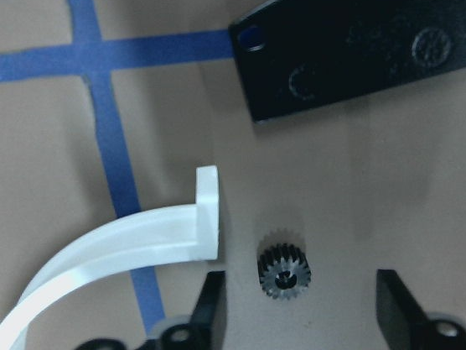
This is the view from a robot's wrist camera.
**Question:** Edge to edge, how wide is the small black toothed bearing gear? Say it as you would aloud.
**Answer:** Two centimetres.

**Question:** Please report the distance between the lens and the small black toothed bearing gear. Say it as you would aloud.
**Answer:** Sixteen centimetres.

